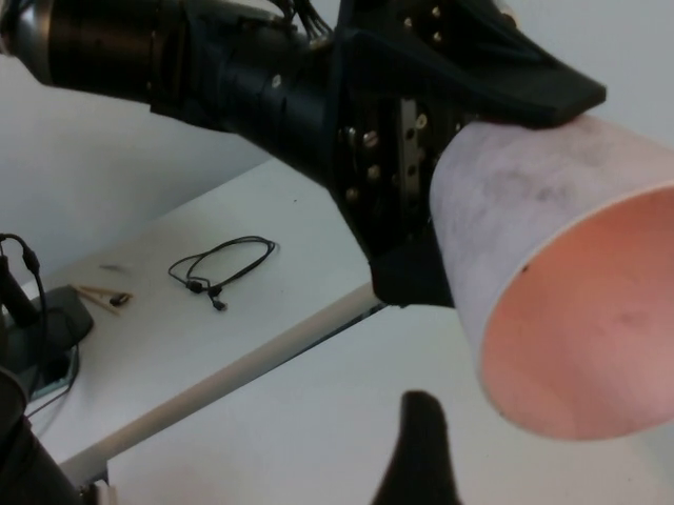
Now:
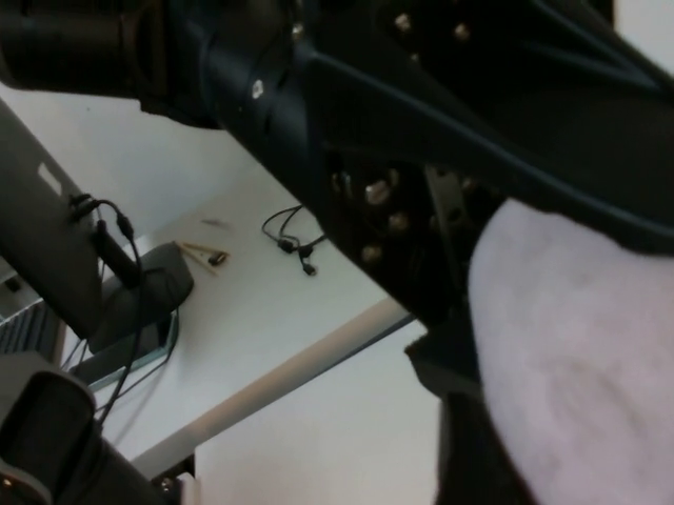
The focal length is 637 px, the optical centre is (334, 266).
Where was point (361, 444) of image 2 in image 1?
[275, 444]
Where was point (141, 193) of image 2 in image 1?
[35, 238]
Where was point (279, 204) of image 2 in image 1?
[182, 252]
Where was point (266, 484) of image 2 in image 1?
[184, 485]
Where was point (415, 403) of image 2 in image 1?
[323, 407]
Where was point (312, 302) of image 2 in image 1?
[221, 333]
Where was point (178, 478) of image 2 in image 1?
[94, 483]
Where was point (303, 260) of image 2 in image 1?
[213, 298]
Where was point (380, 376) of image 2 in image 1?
[290, 388]
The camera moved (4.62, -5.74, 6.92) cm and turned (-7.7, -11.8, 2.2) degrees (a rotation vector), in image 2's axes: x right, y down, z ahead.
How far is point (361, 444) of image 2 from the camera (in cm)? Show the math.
Same point in image 1: (275, 444)
Lens distortion: small
Corrected for the turn = (275, 444) rotated by (7.7, 11.8, -2.2) degrees = (412, 354)
Parallax in y = 354 - 444 = -90 px
Pixels from centre = 354 - 266 = 88 px
Depth = (focal length * move down - pixels from centre * move ahead) / parallax = (637 * (-5.74) - 88 * 6.92) / (-90) = (-3656.38 - 608.96) / (-90) = -4265.34 / (-90) = 47.4 cm
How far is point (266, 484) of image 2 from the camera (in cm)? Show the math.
Same point in image 1: (184, 485)
Lens distortion: small
Corrected for the turn = (184, 485) rotated by (7.7, 11.8, -2.2) degrees = (327, 391)
Parallax in y = 391 - 484 = -93 px
Pixels from centre = 391 - 266 = 125 px
Depth = (focal length * move down - pixels from centre * move ahead) / parallax = (637 * (-5.74) - 125 * 6.92) / (-93) = (-3656.38 - 865) / (-93) = -4521.38 / (-93) = 48.6 cm
